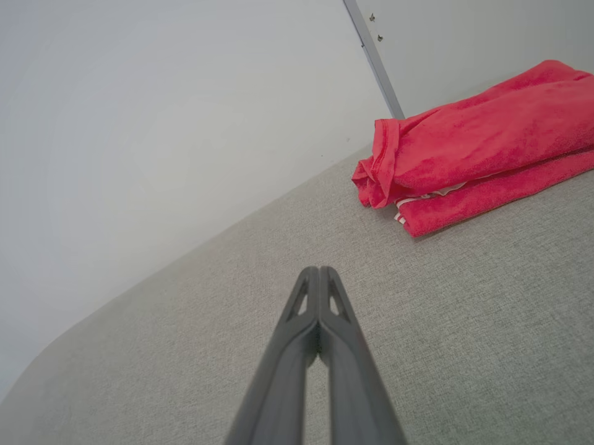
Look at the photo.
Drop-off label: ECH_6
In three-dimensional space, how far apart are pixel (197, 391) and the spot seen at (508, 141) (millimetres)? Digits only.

322

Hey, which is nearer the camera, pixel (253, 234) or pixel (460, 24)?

pixel (253, 234)

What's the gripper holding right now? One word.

Nothing

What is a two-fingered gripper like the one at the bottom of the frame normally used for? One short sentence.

It's used to grasp and move objects.

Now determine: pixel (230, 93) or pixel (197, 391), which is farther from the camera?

pixel (230, 93)

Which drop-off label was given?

It's ECH_6

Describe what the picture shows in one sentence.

A closed grey gripper points over a grey fabric-like surface, with a folded red cloth lying near a pale wall at the upper right.

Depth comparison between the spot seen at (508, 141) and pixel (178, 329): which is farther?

pixel (178, 329)

